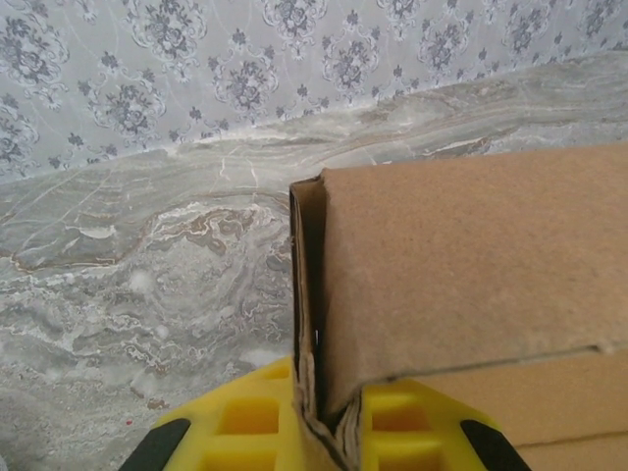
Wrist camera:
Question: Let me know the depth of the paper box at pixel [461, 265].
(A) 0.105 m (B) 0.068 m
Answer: B

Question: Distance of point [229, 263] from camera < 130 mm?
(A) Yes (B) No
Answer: B

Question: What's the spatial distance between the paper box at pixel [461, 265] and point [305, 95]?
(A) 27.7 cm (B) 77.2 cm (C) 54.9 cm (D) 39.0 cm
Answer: D

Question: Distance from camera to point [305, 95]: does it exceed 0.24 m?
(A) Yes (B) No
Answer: A

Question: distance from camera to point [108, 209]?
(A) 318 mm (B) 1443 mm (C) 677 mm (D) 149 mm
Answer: A

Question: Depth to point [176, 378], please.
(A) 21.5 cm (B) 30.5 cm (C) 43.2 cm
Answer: A

